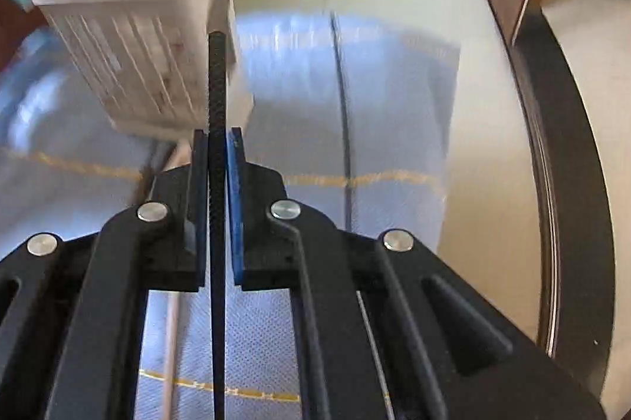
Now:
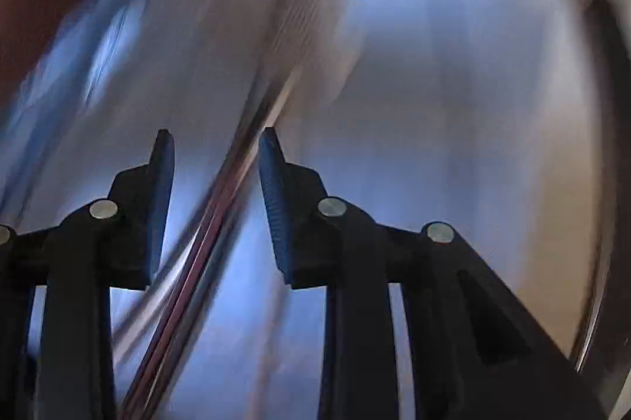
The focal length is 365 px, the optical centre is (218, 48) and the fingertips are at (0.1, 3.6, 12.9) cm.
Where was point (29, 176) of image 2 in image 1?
out of view
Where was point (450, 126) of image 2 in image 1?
[353, 167]
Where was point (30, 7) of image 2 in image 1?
out of view
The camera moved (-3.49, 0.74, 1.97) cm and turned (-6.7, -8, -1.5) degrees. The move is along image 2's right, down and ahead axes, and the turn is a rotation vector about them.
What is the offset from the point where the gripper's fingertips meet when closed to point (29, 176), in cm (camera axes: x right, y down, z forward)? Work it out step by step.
Match in image 1: out of view, so can't triangulate
Depth by eye ≈ 29.0 cm
Right of the camera ≈ -17.6 cm
Down from the camera ≈ 11.9 cm
Offset = (right, down, depth) - fingertips = (-17.6, 11.9, 29.0) - (0.1, 3.6, 12.9) = (-17.7, 8.3, 16.1) cm
Between the fingers? no
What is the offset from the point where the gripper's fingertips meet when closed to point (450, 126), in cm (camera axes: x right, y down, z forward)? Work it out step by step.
Match in image 1: (353, 167)
Lens distortion: too large to triangulate
Depth by eye ≈ 22.0 cm
Right of the camera ≈ 16.8 cm
Down from the camera ≈ 5.7 cm
Offset = (right, down, depth) - fingertips = (16.8, 5.7, 22.0) - (0.1, 3.6, 12.9) = (16.7, 2.1, 9.1) cm
Between the fingers? no
